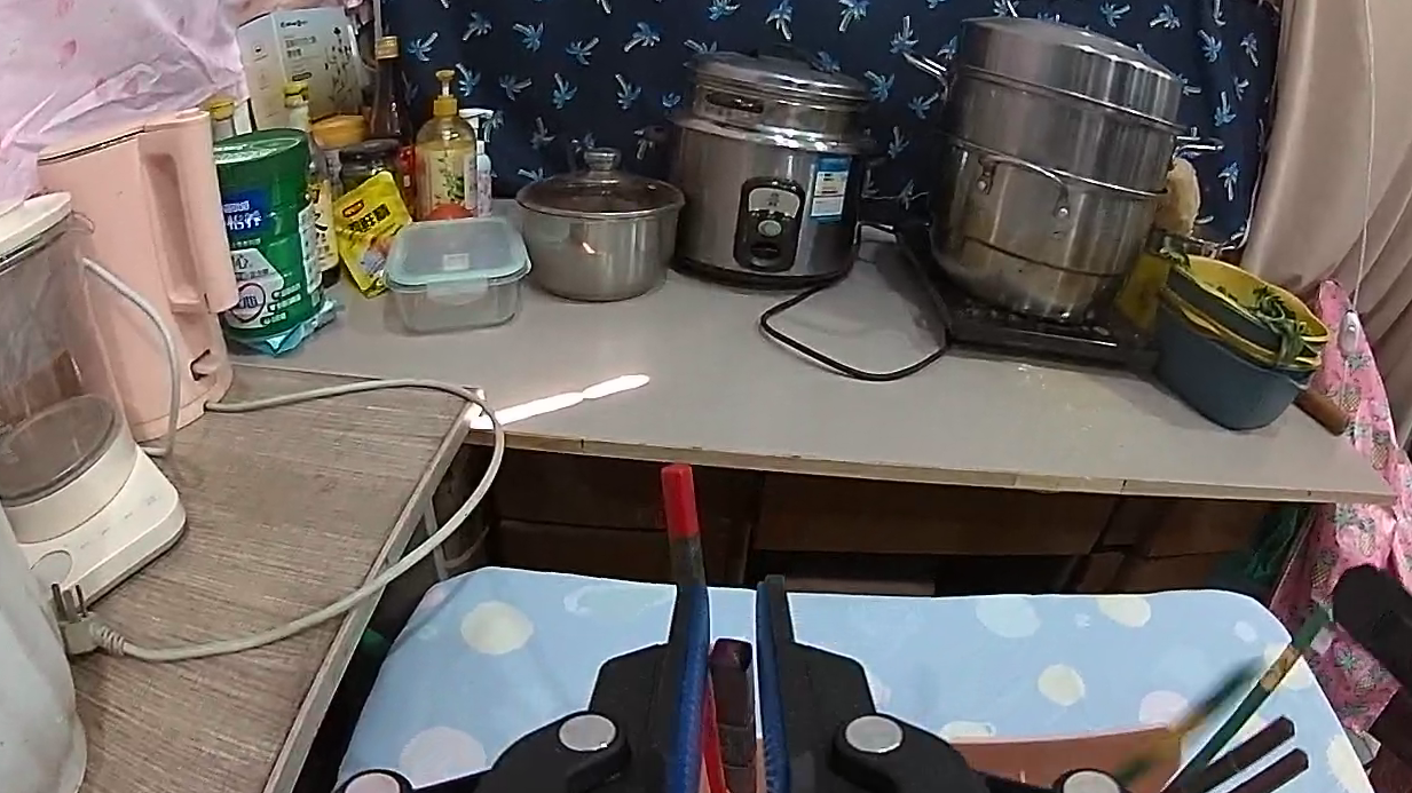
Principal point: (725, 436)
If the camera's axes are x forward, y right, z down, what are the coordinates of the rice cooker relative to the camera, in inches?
(28.4, 1.7, -11.4)
